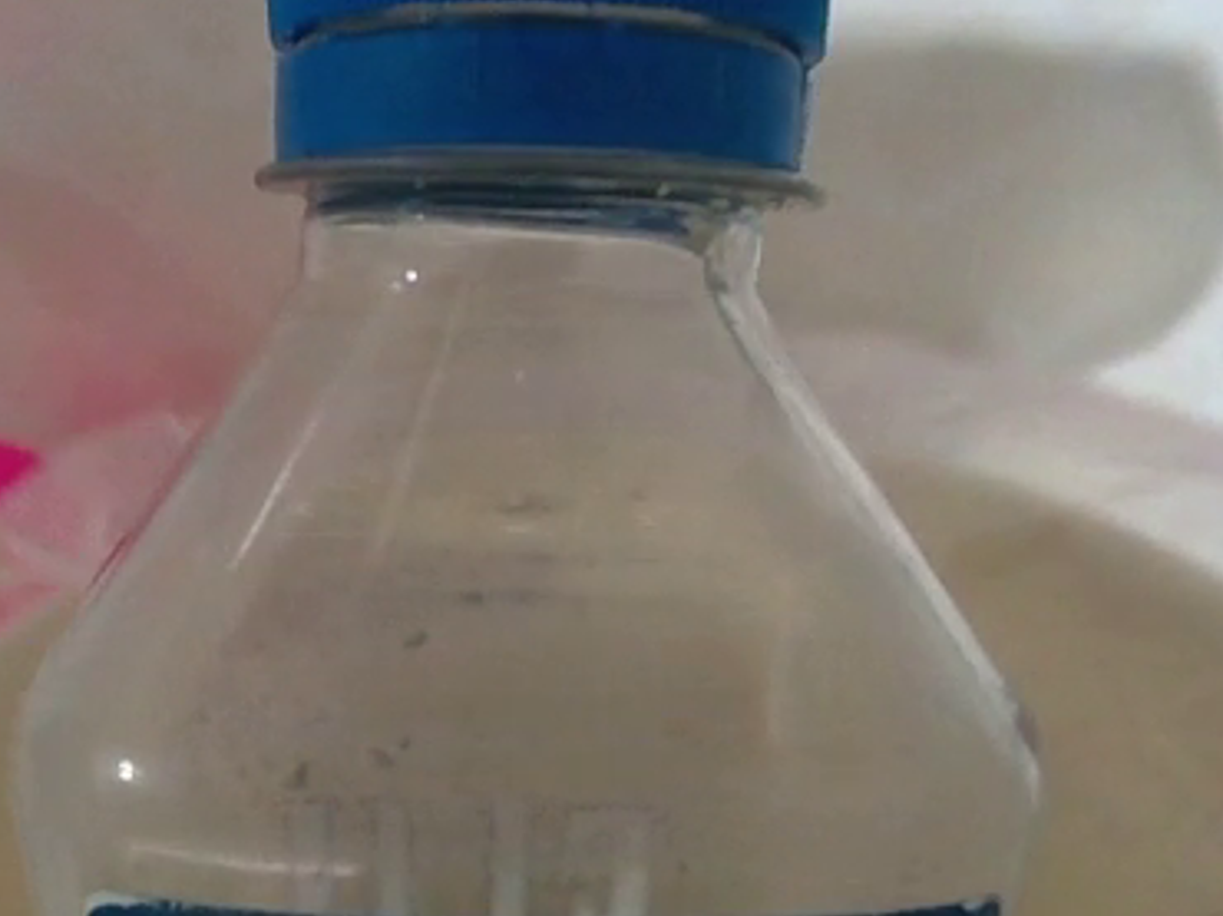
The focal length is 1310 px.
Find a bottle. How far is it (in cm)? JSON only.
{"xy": [527, 785], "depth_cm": 5.7}
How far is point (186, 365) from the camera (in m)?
0.373
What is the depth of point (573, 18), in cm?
6.0
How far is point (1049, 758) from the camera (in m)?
0.232
